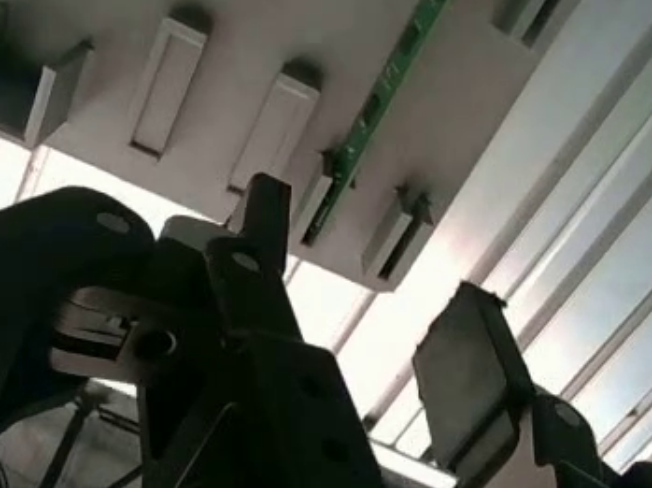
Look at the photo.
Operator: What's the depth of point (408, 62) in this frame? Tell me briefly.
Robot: About 27.6 cm from the camera.
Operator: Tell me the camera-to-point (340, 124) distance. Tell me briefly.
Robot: Depth: 30.7 cm.
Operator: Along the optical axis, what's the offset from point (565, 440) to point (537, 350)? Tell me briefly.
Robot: By about 25.0 cm.
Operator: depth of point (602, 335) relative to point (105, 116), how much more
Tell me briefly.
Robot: My estimate is 5.3 cm.
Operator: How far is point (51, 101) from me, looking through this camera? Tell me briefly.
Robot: It's 27.1 cm away.
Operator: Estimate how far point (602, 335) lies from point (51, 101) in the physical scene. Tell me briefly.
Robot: 26.8 cm or so.
